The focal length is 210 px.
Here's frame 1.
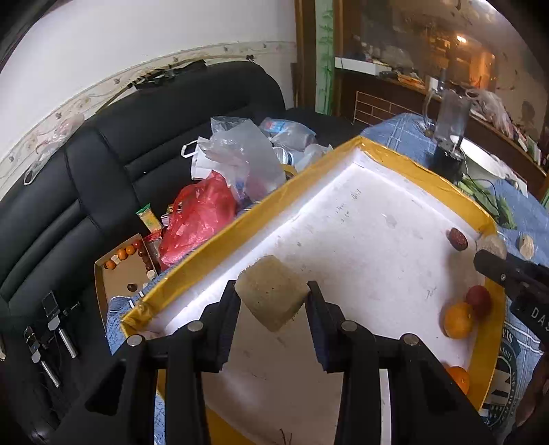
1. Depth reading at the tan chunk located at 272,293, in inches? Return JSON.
{"answer_in": 3.9}
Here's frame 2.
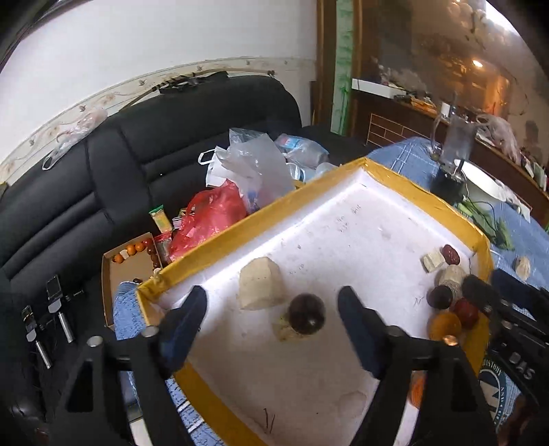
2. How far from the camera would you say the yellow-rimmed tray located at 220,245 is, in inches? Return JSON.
{"answer_in": 6.3}
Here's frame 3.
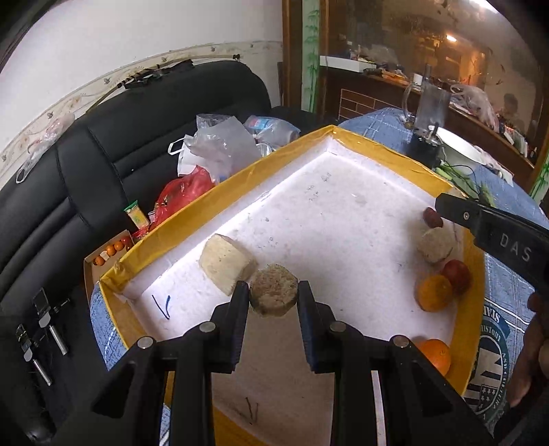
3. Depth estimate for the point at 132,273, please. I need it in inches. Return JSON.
{"answer_in": 4.7}
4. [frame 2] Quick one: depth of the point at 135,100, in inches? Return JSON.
{"answer_in": 25.0}
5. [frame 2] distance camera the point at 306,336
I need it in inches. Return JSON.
{"answer_in": 5.7}
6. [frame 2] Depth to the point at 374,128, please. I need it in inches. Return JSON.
{"answer_in": 36.2}
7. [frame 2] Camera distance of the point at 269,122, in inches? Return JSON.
{"answer_in": 37.4}
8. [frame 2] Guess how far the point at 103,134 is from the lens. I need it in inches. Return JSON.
{"answer_in": 20.1}
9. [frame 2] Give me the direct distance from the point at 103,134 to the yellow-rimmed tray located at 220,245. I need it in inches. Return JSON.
{"answer_in": 29.6}
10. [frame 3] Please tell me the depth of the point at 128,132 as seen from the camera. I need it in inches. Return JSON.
{"answer_in": 22.5}
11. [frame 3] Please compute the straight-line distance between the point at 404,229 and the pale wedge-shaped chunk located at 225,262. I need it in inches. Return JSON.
{"answer_in": 7.2}
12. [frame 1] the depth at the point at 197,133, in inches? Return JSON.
{"answer_in": 28.9}
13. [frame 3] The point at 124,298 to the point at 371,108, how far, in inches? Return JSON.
{"answer_in": 43.5}
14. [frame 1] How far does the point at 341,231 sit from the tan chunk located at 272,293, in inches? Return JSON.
{"answer_in": 4.6}
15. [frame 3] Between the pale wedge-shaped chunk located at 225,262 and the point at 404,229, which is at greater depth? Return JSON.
{"answer": "point at 404,229"}
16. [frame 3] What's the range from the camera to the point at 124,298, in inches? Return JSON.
{"answer_in": 4.7}
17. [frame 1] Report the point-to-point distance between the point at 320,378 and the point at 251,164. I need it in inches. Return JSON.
{"answer_in": 18.9}
